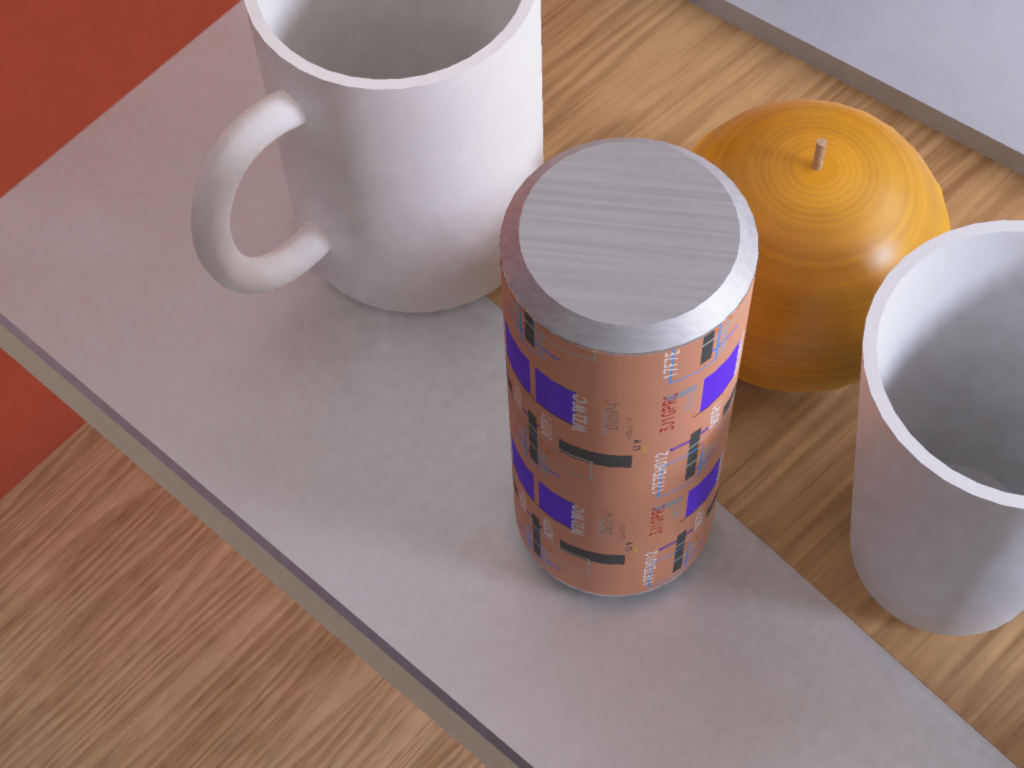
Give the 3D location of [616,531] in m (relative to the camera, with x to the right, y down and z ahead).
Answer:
(0.025, 0.035, 0.427)

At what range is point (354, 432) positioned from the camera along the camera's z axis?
0.494m

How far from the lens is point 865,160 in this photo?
447mm

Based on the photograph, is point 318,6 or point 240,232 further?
point 240,232

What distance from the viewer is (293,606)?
1.266 metres

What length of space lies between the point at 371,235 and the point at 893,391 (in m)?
0.144

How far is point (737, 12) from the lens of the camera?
55.4 centimetres

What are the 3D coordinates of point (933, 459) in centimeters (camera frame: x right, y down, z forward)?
(8.8, 1.6, 37.4)

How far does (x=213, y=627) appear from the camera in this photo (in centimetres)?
125.9

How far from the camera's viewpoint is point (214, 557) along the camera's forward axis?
128.6cm

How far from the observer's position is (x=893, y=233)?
44.2 centimetres

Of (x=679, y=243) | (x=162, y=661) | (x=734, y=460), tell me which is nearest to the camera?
(x=679, y=243)

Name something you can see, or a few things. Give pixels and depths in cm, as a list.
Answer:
- mug (383, 146): 44.2 cm

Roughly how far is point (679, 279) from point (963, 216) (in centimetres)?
19.5

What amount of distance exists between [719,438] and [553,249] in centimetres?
7.6

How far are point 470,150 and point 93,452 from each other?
3.066 ft

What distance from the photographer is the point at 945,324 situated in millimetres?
427

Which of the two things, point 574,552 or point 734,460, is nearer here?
point 574,552
